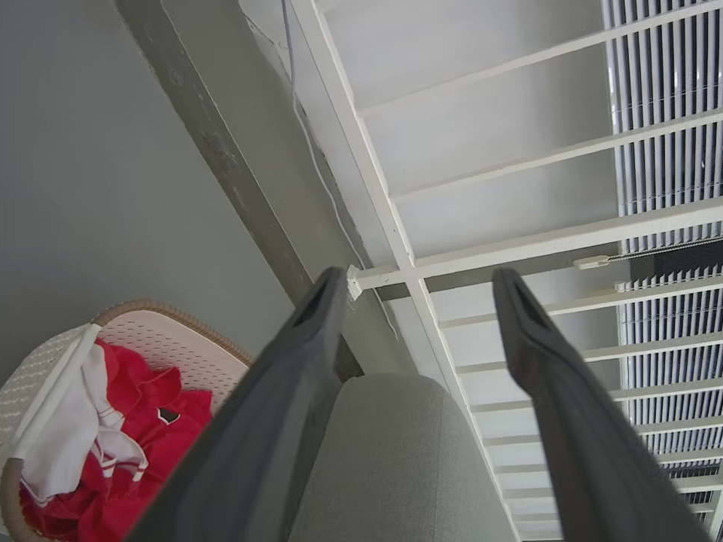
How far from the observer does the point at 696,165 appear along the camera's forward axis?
662mm

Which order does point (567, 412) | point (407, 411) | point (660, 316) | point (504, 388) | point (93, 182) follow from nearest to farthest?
point (567, 412), point (93, 182), point (407, 411), point (660, 316), point (504, 388)

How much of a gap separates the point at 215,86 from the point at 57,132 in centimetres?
25.2

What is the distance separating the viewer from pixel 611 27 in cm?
58.5

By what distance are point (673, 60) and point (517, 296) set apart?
2.708 feet

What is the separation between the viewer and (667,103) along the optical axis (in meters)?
0.62

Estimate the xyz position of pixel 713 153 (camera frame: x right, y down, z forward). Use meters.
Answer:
(0.710, -0.237, 0.643)

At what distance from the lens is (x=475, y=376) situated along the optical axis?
1.10 metres

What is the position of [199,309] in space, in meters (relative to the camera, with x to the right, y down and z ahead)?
(-0.258, 0.060, 0.626)

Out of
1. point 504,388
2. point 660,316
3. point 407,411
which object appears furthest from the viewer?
point 504,388

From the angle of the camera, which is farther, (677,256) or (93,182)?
(677,256)

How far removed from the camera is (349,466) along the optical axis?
605 mm

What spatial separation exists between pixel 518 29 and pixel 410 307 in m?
0.81

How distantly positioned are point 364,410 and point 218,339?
13.25 inches

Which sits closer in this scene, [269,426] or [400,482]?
[269,426]

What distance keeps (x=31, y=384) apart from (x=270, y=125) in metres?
0.60

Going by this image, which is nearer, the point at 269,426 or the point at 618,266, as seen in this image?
the point at 269,426

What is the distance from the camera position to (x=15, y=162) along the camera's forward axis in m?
0.43

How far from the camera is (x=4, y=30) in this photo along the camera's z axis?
1.437 feet

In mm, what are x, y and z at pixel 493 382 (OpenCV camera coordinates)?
(417, 352, 1137)

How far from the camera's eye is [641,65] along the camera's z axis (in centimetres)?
60.3

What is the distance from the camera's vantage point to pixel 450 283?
1.12 metres

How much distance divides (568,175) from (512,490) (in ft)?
3.91
